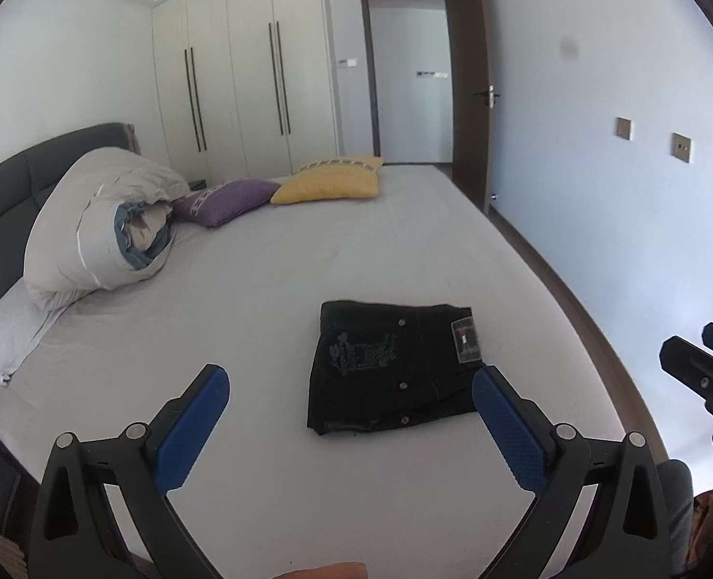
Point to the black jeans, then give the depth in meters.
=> [395, 364], 0.5 m
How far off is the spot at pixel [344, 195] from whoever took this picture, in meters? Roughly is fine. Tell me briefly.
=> Looks like 1.2 m.
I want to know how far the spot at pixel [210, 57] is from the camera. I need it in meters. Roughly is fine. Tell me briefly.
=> Somewhere near 1.7 m.
